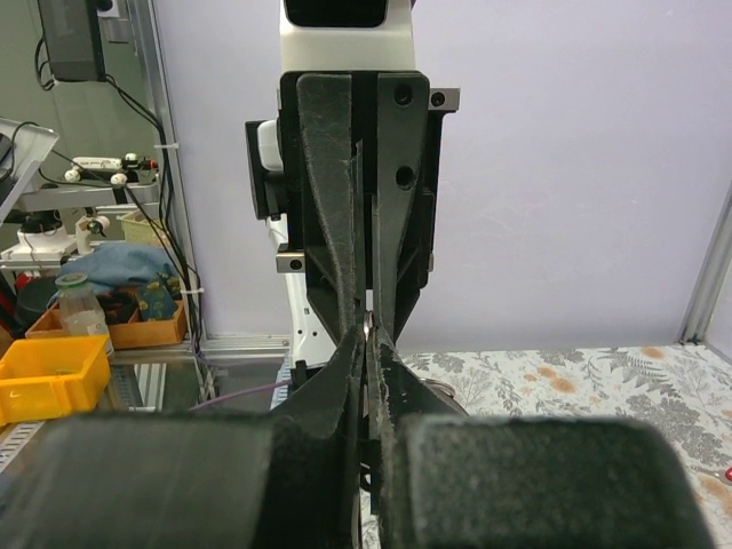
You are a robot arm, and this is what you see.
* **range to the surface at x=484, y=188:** 79.9 cm
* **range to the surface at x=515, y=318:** 91.4 cm
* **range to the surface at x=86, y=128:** 210.4 cm
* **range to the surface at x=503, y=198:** 81.0 cm
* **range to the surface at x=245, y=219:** 79.5 cm
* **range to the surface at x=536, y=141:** 77.0 cm
